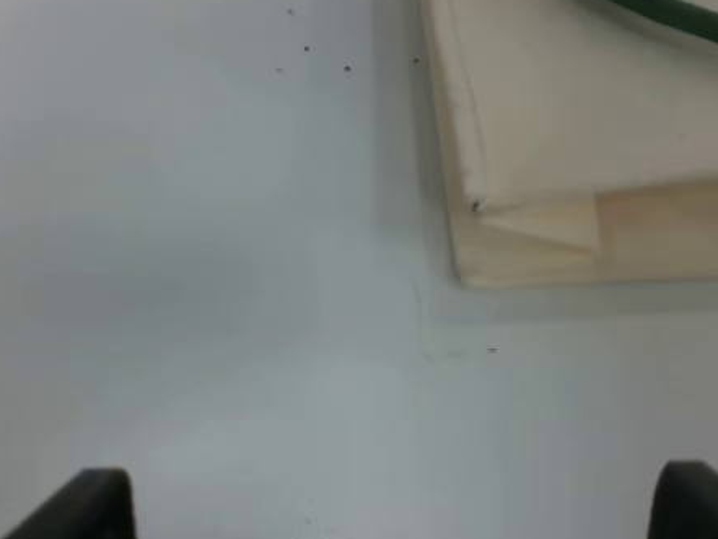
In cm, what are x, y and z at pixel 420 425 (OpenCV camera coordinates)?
(2.4, 5.9, 37.5)

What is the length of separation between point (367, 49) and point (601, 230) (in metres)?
0.151

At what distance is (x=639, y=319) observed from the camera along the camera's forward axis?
40.3 centimetres

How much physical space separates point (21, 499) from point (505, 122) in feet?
0.785

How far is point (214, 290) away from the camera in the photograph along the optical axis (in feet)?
1.336

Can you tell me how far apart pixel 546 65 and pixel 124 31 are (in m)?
0.203

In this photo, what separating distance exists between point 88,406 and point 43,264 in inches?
2.78

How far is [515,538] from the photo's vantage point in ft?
1.161

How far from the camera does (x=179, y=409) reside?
37.8cm

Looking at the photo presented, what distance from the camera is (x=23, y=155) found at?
1.458ft

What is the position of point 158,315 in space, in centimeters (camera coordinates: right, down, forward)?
(-8.1, 1.8, 40.0)

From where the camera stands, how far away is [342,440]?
0.372 metres

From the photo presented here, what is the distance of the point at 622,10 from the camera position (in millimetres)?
472

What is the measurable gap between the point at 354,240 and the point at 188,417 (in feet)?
0.341

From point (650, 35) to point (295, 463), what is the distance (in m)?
0.258

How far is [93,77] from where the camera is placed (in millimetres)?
470

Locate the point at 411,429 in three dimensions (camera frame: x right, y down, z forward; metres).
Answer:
(0.020, 0.061, 0.375)

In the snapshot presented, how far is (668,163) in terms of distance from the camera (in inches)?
15.69
